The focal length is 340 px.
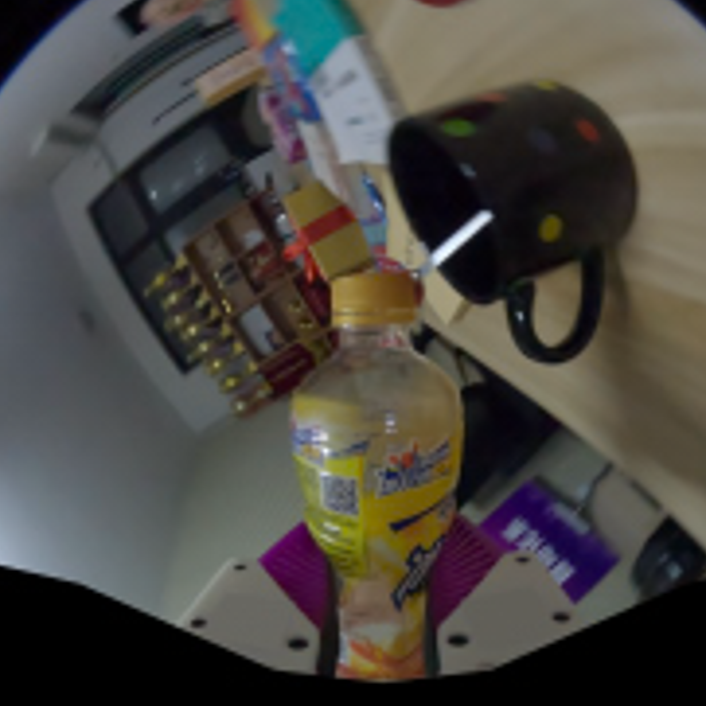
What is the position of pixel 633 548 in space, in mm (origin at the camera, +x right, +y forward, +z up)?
(879, 652, -611)

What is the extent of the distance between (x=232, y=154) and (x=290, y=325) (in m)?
1.85

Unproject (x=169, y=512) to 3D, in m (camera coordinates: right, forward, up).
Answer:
(-1.670, 2.464, -1.374)

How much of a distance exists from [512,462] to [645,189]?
1.23 meters

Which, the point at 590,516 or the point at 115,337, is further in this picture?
the point at 115,337

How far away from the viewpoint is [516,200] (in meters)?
0.10

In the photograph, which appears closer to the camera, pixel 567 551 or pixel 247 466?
pixel 567 551

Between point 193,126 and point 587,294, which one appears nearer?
point 587,294

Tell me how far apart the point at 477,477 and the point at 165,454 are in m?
2.96

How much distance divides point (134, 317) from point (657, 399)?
3922mm

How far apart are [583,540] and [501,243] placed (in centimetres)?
133.5

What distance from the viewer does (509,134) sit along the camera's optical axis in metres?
0.09

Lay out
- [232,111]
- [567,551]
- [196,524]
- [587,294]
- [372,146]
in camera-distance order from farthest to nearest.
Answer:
[232,111], [196,524], [567,551], [372,146], [587,294]

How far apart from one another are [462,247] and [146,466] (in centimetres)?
326.5

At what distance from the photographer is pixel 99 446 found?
2114 mm

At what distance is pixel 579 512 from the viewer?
1024 millimetres

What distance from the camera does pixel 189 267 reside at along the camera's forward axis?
283.0 centimetres

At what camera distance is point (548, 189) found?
0.10m

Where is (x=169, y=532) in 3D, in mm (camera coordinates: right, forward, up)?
(-1616, 2304, -1487)

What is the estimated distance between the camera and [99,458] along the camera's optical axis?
204.3cm

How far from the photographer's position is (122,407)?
265.1 cm

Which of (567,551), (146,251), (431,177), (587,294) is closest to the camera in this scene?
(587,294)

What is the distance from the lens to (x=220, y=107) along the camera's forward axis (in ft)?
8.36
